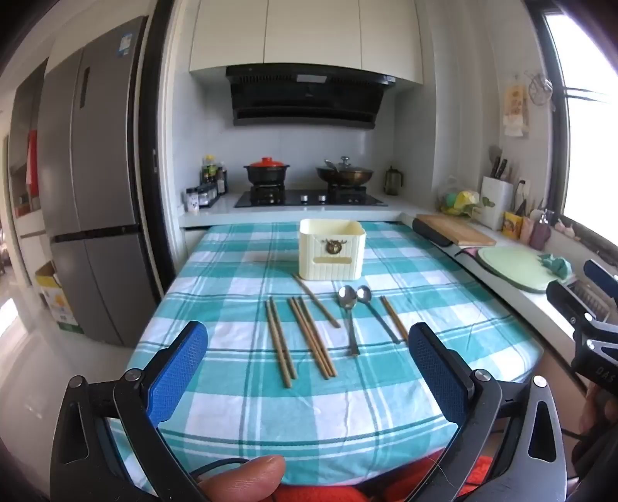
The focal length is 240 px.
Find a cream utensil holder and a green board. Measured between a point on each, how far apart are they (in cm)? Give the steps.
Cream utensil holder: pixel (331, 246), depth ≈ 56.7 cm
Green board: pixel (511, 256), depth ≈ 58.9 cm
Gap across the image ≈ 63.8 cm
Depth gap = 58.9 − 56.7 = 2.2 cm
Straight-line distance = √(gap across the image² + depth gap²) = √(63.8² + 2.2²) = 63.8 cm
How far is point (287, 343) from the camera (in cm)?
40.8
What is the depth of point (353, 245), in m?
0.568
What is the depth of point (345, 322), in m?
0.463
